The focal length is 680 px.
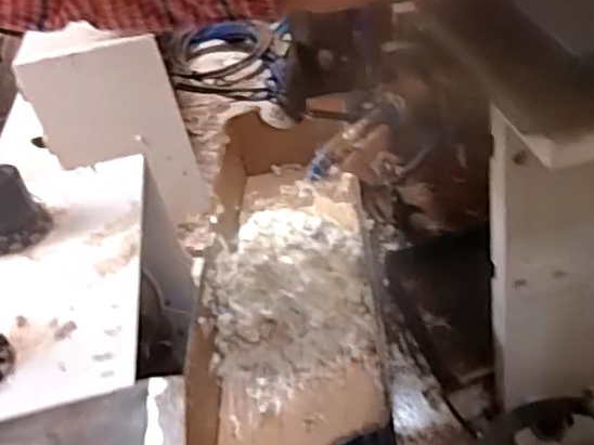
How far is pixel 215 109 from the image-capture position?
88.5 centimetres

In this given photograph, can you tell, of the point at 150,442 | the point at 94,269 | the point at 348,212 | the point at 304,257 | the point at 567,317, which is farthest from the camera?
the point at 348,212

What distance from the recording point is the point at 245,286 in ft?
1.67

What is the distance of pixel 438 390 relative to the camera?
1.624 ft

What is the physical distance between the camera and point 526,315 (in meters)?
0.41

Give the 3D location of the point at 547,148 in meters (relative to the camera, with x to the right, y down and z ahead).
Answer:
(0.107, -0.031, 0.278)

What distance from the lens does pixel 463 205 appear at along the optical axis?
65.2 centimetres

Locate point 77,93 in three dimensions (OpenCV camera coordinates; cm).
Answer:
(-19.4, -11.7, 64.4)

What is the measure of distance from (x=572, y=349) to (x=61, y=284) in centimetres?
31.1

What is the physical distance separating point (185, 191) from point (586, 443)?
0.44m

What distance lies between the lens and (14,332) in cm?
34.4

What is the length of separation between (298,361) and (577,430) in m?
0.20

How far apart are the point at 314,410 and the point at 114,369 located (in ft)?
0.64

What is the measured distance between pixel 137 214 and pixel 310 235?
0.530 ft

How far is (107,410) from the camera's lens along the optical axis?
0.947ft

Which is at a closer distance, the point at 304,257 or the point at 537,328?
the point at 537,328

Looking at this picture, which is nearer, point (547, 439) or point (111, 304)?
point (111, 304)

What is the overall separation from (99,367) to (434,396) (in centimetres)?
26.4

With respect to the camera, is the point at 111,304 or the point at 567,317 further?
the point at 567,317

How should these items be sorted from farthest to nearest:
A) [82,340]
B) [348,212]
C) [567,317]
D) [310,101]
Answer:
[310,101] > [348,212] > [567,317] > [82,340]

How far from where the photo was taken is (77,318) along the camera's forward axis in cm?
34.3

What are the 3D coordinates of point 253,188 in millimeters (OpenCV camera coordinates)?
(-45, -37, 747)

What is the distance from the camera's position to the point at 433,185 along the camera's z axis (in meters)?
0.68
